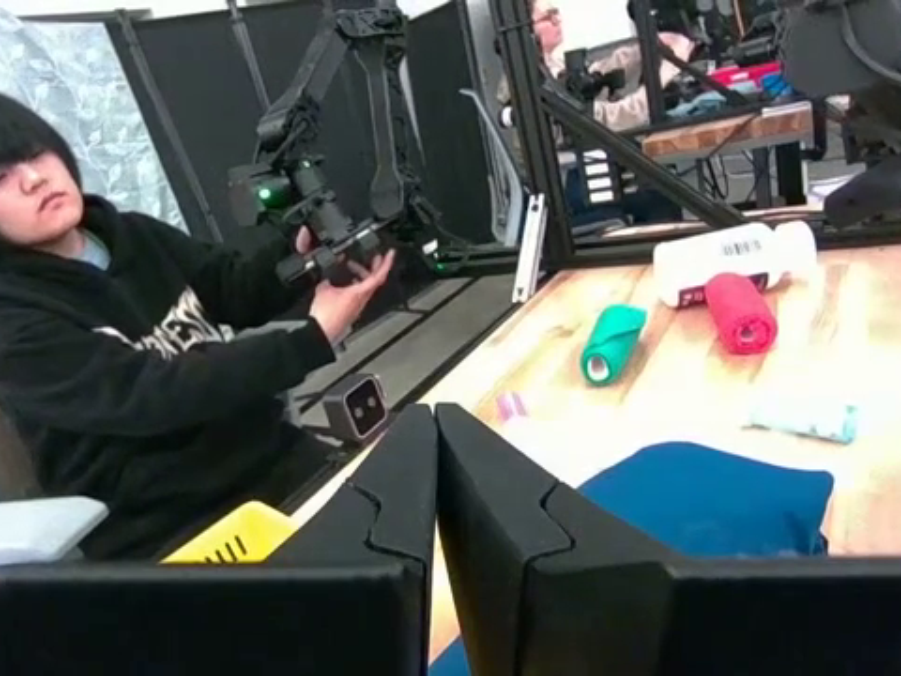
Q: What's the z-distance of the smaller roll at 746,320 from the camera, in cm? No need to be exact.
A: 50 cm
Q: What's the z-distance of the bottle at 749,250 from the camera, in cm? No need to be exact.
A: 58 cm
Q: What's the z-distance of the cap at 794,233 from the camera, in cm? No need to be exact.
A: 58 cm
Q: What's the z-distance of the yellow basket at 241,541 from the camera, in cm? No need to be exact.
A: 37 cm
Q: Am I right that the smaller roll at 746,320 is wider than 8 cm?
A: no
